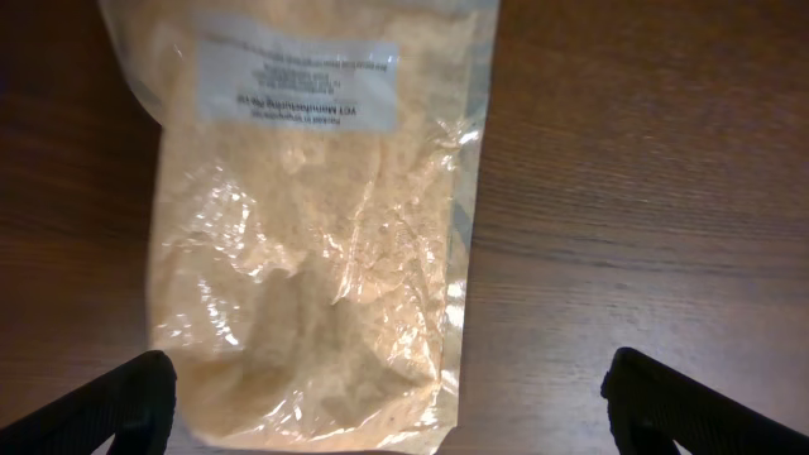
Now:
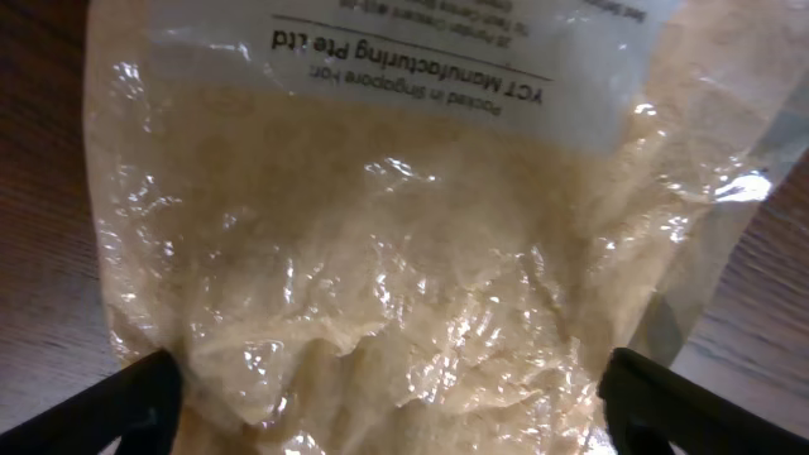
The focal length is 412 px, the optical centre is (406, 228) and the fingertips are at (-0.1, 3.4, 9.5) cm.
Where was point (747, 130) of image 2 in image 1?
[457, 108]
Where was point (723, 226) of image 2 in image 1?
[469, 157]
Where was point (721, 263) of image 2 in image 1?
[474, 175]
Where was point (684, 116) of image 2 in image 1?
[426, 106]
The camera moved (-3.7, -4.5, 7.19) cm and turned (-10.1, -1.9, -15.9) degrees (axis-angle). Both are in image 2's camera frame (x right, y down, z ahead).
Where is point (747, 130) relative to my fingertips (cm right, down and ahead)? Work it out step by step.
In image 1: (457, 108)
Lens distortion: small
Without the rotation = (457, 108) rotated by (10.1, 1.9, 15.9) degrees = (519, 47)
Shift in x = 519 - 747 = -228 px
Pixels from centre = 519 - 406 = 113 px
Depth = (focal length * move right - pixels from centre * move ahead) / shift = (412 * (-3.7) - 113 * 7.19) / (-228) = (-1524.4 - 812.47) / (-228) = -2336.87 / (-228) = 10.2 cm
Right of the camera: about 8.6 cm
Down from the camera: about -2.5 cm
From the fingertips = (right, down, depth) - fingertips = (8.6, -2.5, 10.2) - (-0.1, 3.4, 9.5) = (8.7, -5.9, 0.7) cm
Would the fingertips close on that exact spot? no
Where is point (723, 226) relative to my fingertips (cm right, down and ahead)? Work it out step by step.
In image 1: (469, 157)
Lens distortion: small
Without the rotation = (469, 157) rotated by (10.1, 1.9, 15.9) degrees = (514, 103)
Shift in x = 514 - 723 = -209 px
Pixels from centre = 514 - 406 = 108 px
Depth = (focal length * move right - pixels from centre * move ahead) / shift = (412 * (-3.7) - 108 * 7.19) / (-209) = (-1524.4 - 776.52) / (-209) = -2300.92 / (-209) = 11.0 cm
Right of the camera = (x - centre x) * depth / focal length = (723 - 406) * 11.0 / 412 = 8.5 cm
Down from the camera = (y - centre y) * depth / focal length = (226 - 228) * 11.0 / 412 = -0.1 cm
From the fingertips = (right, down, depth) - fingertips = (8.5, -0.1, 11.0) - (-0.1, 3.4, 9.5) = (8.6, -3.5, 1.5) cm
Would the fingertips close on that exact spot? no
